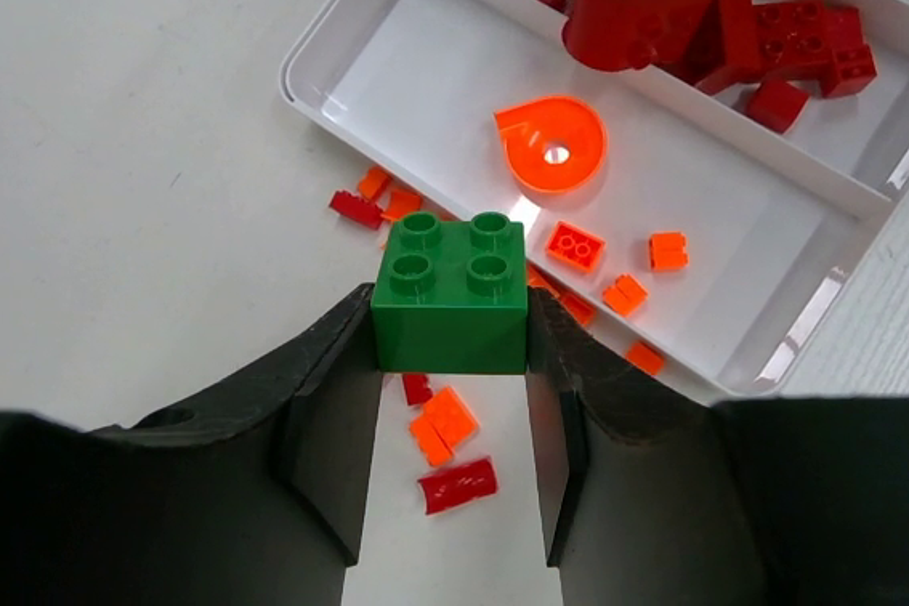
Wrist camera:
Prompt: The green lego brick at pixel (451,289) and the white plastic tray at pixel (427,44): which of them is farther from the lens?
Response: Looks like the white plastic tray.

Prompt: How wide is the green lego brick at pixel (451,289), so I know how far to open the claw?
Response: 32 millimetres

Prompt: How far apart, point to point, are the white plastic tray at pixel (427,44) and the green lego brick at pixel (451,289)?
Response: Roughly 231 millimetres in a straight line.

